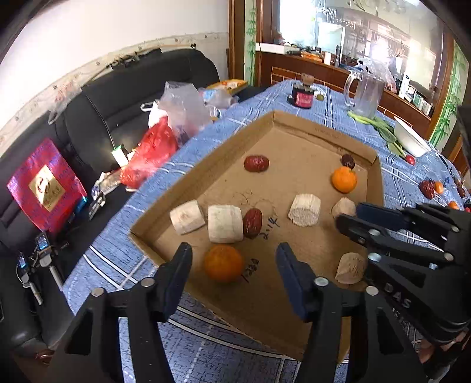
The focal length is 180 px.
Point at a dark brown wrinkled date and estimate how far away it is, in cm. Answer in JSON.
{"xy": [257, 164], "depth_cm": 22.4}
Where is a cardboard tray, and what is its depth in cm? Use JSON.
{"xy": [305, 150], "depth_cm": 27.2}
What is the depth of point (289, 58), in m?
0.84
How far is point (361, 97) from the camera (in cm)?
35.4
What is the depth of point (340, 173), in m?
0.20
